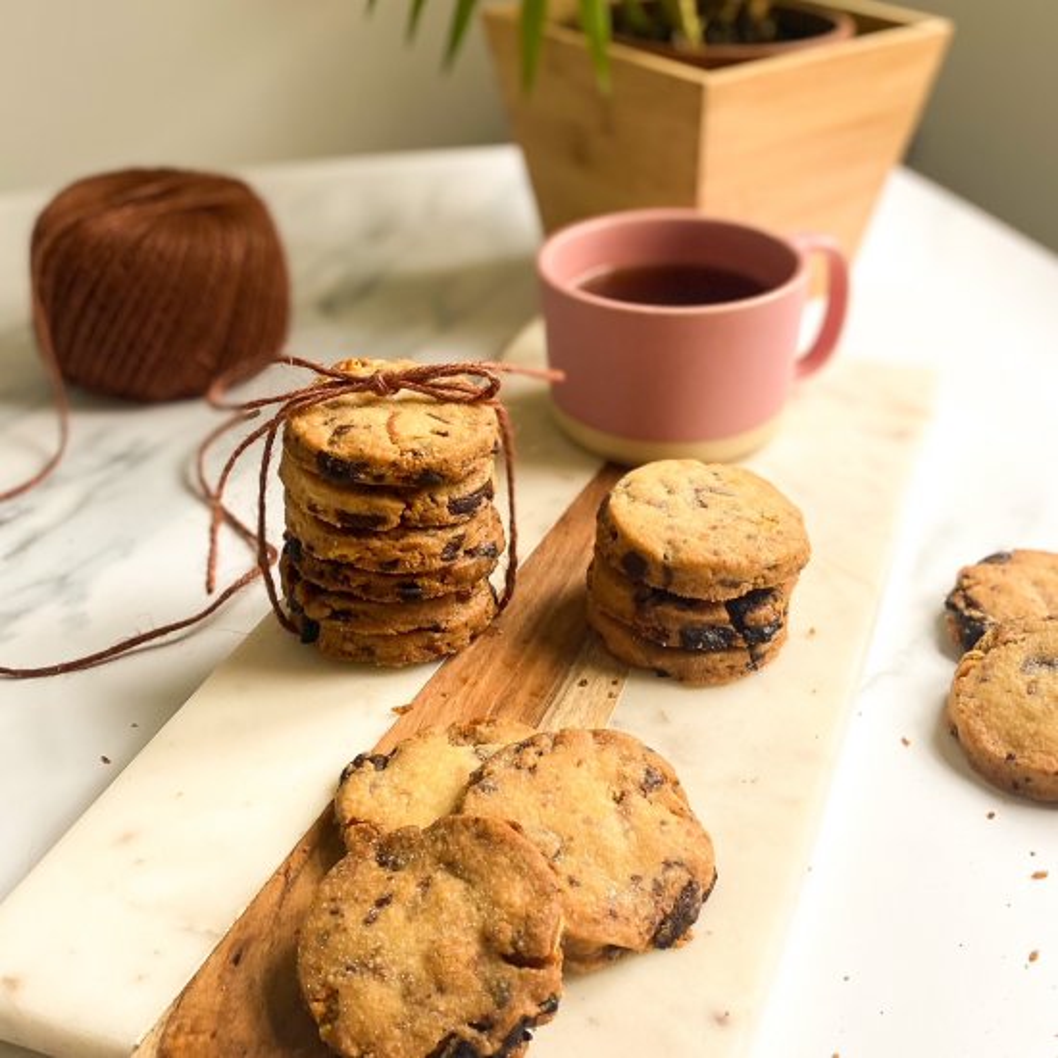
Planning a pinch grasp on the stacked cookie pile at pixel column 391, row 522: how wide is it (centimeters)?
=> 5.9 cm
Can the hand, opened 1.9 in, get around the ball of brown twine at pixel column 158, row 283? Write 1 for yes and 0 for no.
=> 0
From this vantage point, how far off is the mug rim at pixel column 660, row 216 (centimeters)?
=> 68.9 cm
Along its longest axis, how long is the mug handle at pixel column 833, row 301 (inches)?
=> 1.9 in
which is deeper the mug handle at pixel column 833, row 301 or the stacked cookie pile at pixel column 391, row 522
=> the mug handle
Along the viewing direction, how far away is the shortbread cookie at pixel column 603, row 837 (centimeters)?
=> 50.8 cm
